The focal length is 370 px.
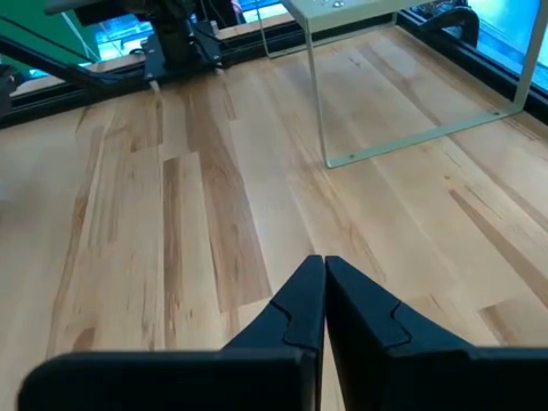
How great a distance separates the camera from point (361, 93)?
1.584 feet

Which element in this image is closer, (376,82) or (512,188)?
(512,188)

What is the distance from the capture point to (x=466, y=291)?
0.261 meters

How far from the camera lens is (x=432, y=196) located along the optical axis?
332 millimetres

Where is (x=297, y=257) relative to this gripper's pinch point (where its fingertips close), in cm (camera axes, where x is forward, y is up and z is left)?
(20.6, -2.6, -0.4)

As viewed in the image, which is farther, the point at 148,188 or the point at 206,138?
the point at 206,138

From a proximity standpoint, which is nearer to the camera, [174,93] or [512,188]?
[512,188]

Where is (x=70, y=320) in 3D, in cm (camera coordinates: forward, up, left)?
(31.4, -9.5, 16.9)

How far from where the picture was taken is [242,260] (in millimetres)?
323

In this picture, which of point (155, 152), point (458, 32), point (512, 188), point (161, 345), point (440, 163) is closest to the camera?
point (161, 345)

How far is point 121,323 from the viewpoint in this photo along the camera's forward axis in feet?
0.991

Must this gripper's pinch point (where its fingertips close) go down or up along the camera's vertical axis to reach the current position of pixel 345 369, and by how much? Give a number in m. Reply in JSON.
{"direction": "down", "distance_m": 0.017}

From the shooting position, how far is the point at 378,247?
30.5cm

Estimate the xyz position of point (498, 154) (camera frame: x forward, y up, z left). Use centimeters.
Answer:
(35.3, 5.0, -22.1)

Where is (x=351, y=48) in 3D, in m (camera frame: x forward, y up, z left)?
(0.584, 0.251, -0.123)

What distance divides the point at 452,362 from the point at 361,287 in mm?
44

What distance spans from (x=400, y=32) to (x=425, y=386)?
2.148ft

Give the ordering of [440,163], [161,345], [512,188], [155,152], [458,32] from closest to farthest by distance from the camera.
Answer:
[161,345] < [512,188] < [440,163] < [155,152] < [458,32]

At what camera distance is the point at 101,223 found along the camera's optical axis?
396 mm

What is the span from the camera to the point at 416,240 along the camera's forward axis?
11.90 inches

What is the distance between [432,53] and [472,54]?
2.46 inches

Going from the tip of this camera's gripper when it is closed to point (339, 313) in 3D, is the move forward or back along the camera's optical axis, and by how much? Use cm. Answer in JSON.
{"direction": "back", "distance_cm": 2.8}

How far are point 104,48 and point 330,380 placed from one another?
339.9cm

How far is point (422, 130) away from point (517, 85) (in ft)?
0.361

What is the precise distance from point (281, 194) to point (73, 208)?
9.34 inches

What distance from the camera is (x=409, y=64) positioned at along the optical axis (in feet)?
1.683

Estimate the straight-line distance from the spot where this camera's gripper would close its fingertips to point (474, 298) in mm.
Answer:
201
